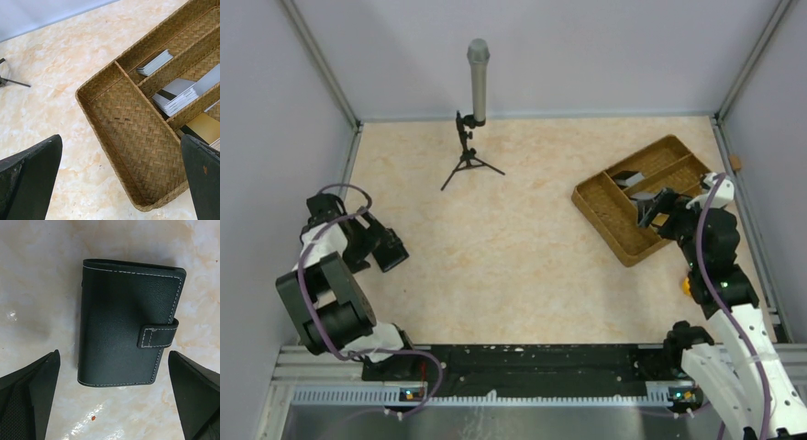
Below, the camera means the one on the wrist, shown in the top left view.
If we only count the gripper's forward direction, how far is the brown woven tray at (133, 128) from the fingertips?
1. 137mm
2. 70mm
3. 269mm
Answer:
1
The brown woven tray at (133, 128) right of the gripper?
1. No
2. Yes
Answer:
2
